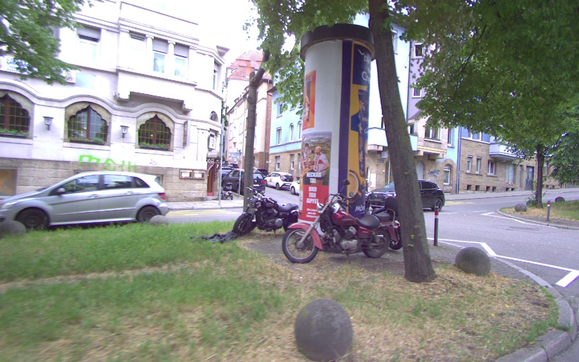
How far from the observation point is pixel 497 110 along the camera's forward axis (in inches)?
215

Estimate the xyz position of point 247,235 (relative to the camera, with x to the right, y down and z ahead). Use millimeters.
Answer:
(-942, 1192, 7239)

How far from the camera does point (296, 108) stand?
8748 millimetres

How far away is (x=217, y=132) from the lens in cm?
1968

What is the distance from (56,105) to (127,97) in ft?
9.81

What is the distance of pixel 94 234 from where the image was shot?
20.1 ft

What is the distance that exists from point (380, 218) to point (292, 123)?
92.0 feet

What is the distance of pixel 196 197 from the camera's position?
58.4 feet

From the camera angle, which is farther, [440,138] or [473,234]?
[440,138]

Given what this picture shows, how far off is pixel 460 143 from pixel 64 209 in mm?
32659

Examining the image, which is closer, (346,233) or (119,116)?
(346,233)

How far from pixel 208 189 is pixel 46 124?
838cm

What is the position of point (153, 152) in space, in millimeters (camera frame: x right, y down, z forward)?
(-7111, -1442, 16609)

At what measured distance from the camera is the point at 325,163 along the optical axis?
609cm

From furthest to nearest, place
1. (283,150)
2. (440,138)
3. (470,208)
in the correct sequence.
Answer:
(283,150), (440,138), (470,208)

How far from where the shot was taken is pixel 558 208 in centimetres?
1572

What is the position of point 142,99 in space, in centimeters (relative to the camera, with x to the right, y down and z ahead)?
(-753, -400, 1628)

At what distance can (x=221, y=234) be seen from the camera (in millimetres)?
6707

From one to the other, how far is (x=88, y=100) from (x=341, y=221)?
49.0 ft

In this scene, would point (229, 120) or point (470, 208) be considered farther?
point (229, 120)

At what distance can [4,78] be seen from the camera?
43.6ft

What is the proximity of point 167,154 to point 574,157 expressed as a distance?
19.7 meters

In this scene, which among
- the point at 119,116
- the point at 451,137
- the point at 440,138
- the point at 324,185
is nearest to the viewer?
the point at 324,185
